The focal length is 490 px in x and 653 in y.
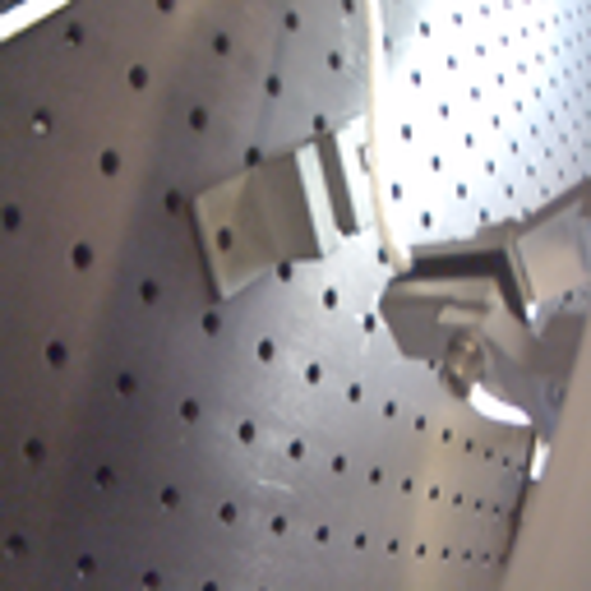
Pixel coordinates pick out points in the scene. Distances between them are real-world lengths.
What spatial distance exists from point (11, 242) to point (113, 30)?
2.44 inches

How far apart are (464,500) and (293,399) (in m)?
0.14

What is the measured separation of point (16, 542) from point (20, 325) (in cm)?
5.8

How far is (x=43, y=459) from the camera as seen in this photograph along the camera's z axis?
0.444ft

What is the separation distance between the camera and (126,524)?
0.15 metres

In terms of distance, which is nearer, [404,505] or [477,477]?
[404,505]

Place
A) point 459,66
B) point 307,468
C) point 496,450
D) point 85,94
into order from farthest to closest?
point 496,450 → point 459,66 → point 307,468 → point 85,94

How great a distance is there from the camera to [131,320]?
153mm

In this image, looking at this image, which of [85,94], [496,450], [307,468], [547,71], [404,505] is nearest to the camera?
[85,94]

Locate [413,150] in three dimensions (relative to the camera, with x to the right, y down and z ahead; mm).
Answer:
(56, -55, 232)

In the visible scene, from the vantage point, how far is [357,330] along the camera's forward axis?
0.693 ft

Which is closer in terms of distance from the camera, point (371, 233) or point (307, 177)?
point (307, 177)

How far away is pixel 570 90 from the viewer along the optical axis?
0.36 meters

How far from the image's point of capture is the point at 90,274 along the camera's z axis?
144mm

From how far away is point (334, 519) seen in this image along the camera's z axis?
206 mm

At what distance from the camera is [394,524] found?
0.23m

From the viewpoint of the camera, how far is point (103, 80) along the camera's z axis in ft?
0.47

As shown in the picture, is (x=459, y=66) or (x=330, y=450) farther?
(x=459, y=66)

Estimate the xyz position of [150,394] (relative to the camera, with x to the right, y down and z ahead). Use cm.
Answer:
(-5.0, 2.4, 15.7)

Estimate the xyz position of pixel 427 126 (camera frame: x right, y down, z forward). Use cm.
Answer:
(6.6, -6.7, 23.9)

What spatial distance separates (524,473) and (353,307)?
0.19 m

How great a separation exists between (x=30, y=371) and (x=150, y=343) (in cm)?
4.1

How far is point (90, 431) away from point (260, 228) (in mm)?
81
